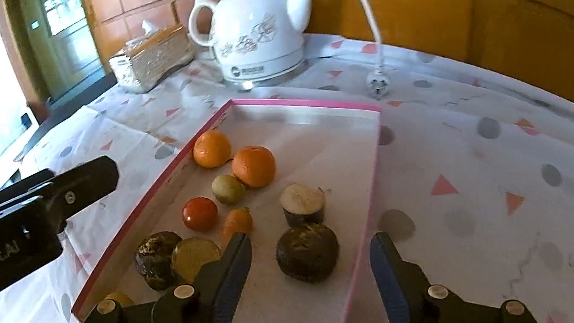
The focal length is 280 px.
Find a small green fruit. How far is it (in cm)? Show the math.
Location: (227, 188)
Edges: (215, 177), (240, 201)
Size in the image = sqrt((240 - 215)**2 + (201 - 177)**2) = 35 px
Real size ~ 3.0 cm
Depth = focal length * real size / size in the image = 280 * 3.0 / 35 = 24.0 cm
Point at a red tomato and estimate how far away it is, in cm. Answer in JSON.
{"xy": [200, 214], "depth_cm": 20.8}
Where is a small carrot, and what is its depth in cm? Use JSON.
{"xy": [237, 220], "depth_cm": 20.2}
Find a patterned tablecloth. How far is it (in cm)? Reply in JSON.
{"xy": [518, 191], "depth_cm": 22.3}
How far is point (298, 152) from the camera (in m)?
0.284
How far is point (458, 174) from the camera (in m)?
0.243
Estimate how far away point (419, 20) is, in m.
0.389
